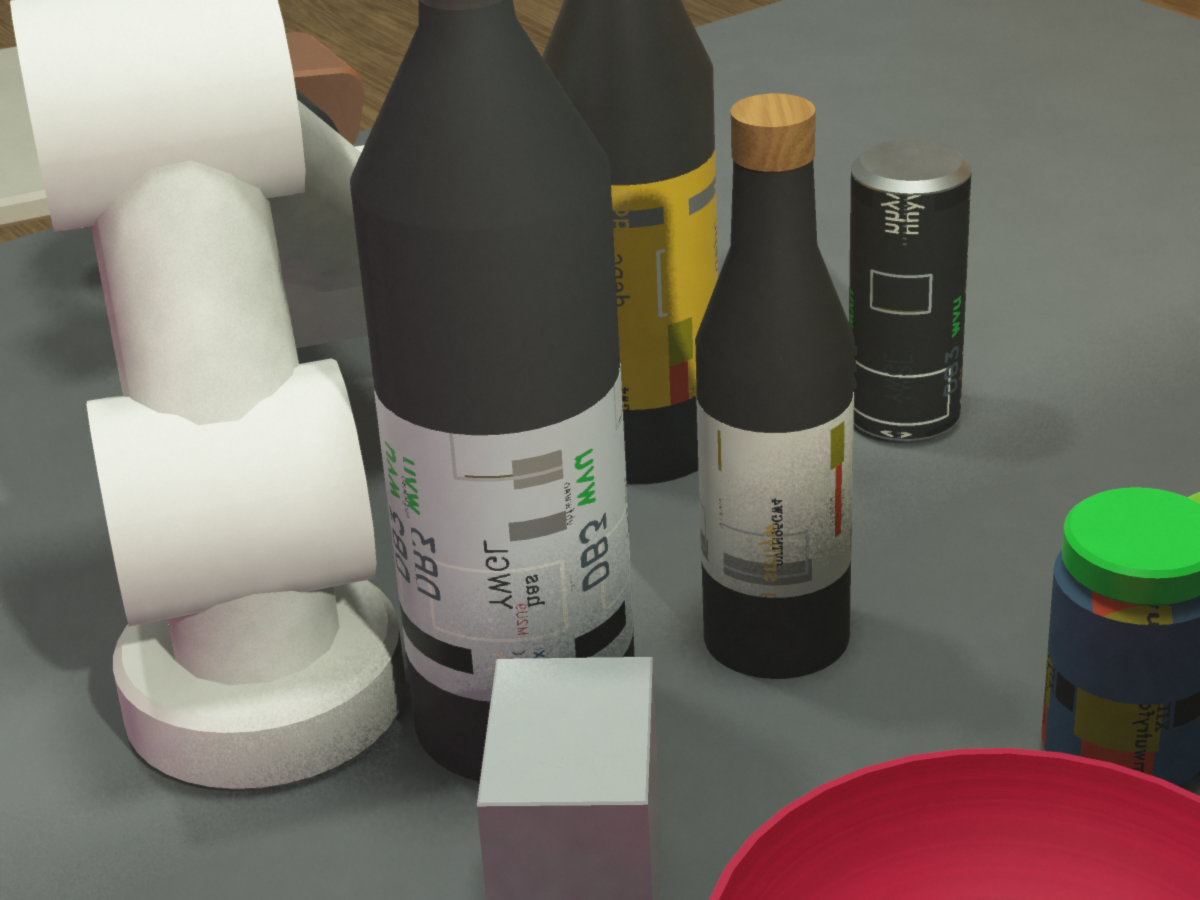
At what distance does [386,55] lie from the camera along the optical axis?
3.603m

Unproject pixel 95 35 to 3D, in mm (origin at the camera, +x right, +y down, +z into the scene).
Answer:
(-177, -146, 758)

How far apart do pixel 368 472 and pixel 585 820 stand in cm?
36.2

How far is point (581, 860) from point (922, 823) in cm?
12.5

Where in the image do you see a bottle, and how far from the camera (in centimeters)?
[775,414], 79.7 centimeters

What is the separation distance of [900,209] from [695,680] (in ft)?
0.758

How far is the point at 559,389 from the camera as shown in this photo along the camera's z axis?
731 millimetres

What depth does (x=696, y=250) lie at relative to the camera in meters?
0.939

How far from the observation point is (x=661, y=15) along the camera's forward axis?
2.922 ft

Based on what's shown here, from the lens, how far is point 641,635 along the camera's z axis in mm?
891

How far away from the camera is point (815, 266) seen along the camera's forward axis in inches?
31.00

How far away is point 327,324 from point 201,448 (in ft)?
0.602

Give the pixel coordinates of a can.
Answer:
[908,287]

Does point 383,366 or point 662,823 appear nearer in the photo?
point 383,366

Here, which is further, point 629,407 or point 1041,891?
point 629,407

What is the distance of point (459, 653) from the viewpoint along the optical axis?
0.786m

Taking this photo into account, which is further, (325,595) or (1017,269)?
(1017,269)

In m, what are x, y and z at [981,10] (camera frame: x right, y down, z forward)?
(0.261, -0.301, 1.478)

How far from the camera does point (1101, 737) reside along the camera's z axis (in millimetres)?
776
